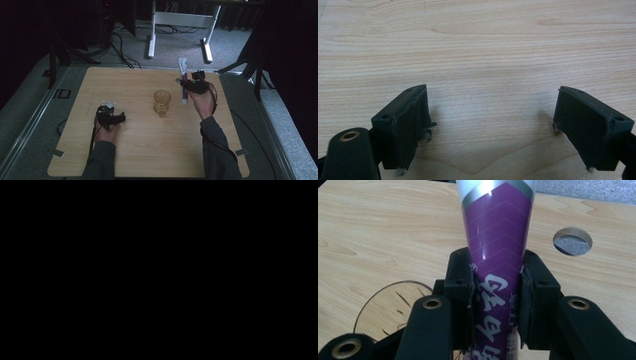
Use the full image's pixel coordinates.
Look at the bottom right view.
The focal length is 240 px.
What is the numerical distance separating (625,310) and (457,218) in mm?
265

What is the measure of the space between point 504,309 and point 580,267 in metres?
0.245

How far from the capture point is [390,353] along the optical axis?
6.7 centimetres

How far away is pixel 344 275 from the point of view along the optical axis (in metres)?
0.362

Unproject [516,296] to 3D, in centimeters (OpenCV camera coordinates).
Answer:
(1.4, 1.0, 8.8)

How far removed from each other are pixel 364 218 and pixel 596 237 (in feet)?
1.289

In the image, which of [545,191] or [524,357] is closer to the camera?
[524,357]

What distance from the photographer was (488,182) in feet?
0.250

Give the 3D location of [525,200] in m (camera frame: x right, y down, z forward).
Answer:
(0.016, -0.023, 0.079)

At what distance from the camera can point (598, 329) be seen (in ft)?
0.204

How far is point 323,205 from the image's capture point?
47.7 cm

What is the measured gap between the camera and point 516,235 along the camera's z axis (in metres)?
0.082

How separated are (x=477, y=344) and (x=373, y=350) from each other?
0.136 feet

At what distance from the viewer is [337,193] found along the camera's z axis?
1.620ft

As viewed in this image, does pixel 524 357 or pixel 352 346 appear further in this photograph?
pixel 524 357

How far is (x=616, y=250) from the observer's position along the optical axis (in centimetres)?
30.4

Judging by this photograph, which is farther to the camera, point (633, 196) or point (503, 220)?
point (633, 196)

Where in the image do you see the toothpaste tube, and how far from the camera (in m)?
(494, 252), 0.083 m
